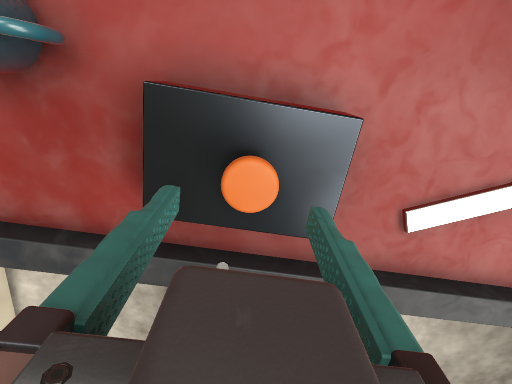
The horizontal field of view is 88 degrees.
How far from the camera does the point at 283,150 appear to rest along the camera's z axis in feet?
0.751

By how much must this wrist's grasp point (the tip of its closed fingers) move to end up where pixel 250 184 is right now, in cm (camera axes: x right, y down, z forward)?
(0.3, -1.6, 2.9)

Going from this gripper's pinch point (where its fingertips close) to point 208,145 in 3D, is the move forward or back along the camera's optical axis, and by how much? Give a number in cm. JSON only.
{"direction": "forward", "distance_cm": 5.8}

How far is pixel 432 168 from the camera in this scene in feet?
0.949

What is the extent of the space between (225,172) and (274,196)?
0.041 metres

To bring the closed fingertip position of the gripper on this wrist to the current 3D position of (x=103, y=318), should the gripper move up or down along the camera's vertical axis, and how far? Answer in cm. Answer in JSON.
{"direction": "down", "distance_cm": 2.8}

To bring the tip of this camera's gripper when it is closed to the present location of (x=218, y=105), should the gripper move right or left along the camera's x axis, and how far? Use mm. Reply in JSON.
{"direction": "left", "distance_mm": 23}

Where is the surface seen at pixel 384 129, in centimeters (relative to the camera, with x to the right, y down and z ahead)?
(13.1, -6.4, 27.3)

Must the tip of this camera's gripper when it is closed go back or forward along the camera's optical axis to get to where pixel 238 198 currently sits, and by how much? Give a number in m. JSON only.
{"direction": "forward", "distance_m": 0.034}

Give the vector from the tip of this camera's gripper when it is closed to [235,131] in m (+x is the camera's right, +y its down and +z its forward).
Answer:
(-0.010, -0.061, 0.054)

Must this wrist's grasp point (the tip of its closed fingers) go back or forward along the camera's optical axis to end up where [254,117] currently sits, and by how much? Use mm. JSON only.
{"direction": "forward", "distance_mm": 50}

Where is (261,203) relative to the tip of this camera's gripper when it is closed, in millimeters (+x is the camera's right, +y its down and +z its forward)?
(11, -2, 35)

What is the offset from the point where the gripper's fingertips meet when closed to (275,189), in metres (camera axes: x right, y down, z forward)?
(0.021, -0.012, 0.031)

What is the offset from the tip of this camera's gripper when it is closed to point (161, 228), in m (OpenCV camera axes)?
(-0.039, 0.007, -0.039)

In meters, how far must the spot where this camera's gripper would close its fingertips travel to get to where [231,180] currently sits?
0.036

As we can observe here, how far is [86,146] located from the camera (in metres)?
0.276

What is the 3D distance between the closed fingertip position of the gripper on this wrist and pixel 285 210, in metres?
0.090

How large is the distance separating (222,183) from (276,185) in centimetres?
4.0

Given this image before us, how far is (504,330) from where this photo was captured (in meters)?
1.564

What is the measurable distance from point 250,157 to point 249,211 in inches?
1.64
